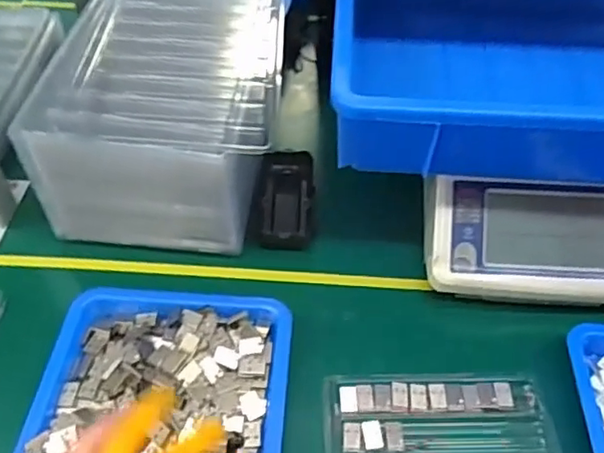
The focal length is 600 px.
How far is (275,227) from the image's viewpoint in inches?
21.49

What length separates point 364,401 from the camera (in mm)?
439

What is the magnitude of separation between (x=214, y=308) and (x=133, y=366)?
0.076 meters

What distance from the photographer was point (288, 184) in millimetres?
582

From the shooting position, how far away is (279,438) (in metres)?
0.403

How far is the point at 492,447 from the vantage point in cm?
42.2

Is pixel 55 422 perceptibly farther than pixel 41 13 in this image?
No

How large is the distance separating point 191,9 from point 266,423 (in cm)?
41.8

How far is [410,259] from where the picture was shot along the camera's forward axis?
0.527m

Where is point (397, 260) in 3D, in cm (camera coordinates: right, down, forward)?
(8.5, 3.0, 52.9)

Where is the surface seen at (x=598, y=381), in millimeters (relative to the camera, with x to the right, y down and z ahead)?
(224, 117, 450)

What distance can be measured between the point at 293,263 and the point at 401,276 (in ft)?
0.317

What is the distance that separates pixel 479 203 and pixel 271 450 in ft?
0.827

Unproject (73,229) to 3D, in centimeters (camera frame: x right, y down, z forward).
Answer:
(-20.2, 0.2, 52.5)

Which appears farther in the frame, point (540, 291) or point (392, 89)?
point (392, 89)

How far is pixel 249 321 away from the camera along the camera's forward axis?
1.546 ft

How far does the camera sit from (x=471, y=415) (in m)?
0.435

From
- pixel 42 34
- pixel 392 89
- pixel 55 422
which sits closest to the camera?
pixel 55 422

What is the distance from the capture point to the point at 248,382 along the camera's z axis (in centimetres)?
43.7

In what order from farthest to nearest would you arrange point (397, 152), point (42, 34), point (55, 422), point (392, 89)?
point (42, 34)
point (392, 89)
point (397, 152)
point (55, 422)

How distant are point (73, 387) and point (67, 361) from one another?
21 mm

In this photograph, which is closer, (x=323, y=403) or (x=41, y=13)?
(x=323, y=403)

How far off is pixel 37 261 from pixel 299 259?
22.9 cm
